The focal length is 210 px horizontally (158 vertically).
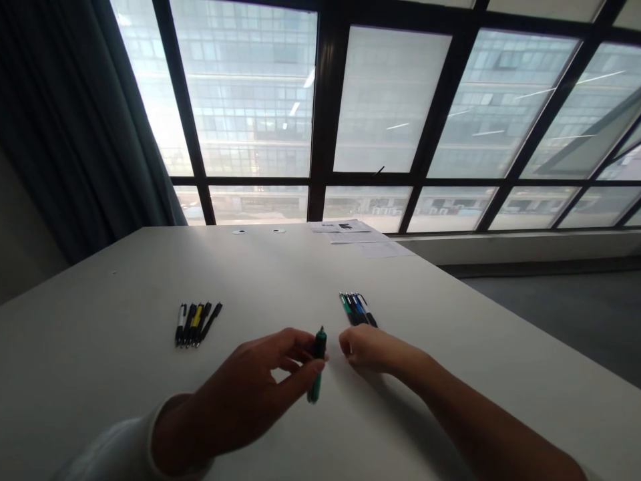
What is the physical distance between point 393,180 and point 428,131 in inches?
17.55

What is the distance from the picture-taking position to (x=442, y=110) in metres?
1.455

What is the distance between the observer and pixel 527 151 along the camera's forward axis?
1793 millimetres

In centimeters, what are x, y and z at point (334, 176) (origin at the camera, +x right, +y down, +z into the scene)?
(9.5, -63.0, 155.0)

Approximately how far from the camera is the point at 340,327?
0.446 metres

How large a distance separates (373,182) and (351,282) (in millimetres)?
1296

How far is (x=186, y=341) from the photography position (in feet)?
1.244

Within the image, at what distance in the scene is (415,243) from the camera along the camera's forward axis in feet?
6.434

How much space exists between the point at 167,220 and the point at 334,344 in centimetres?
137.1

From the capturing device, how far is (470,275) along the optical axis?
6.921ft

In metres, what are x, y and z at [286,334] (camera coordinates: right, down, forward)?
(-0.034, 0.122, 0.203)

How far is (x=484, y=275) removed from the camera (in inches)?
82.46

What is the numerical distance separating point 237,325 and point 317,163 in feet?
4.510

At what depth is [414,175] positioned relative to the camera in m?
1.643

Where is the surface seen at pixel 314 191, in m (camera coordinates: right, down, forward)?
(-0.051, -0.465, 1.490)

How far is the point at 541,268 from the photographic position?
1.993 meters

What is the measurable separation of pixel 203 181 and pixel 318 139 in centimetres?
84.3
